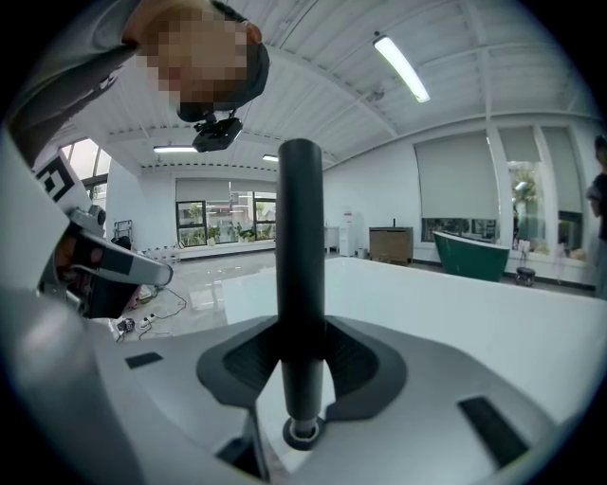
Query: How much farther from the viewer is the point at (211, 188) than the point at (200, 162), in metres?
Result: 0.65 metres, approximately.
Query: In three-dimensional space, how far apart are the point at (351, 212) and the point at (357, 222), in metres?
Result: Roughly 0.34 metres.
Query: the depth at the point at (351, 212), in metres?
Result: Close to 3.55 metres.
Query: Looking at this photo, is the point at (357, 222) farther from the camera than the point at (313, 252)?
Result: yes
